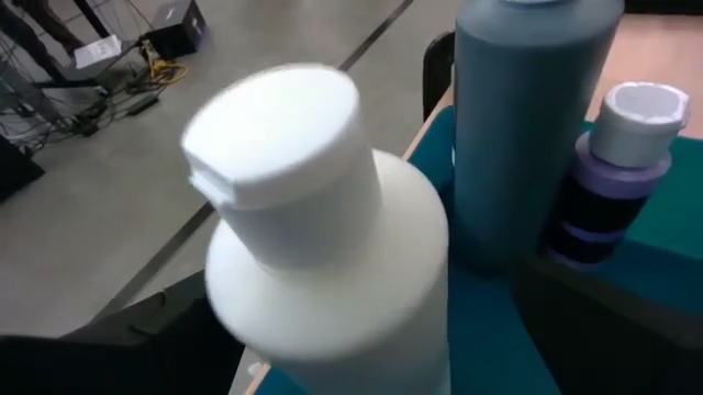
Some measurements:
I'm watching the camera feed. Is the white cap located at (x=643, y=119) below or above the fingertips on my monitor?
above
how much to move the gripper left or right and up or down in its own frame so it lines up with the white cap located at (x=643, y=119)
right 90 mm / up 40 mm
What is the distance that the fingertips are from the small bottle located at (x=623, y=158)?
about 102 mm
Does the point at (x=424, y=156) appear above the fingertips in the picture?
yes
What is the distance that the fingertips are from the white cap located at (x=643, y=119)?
about 103 mm
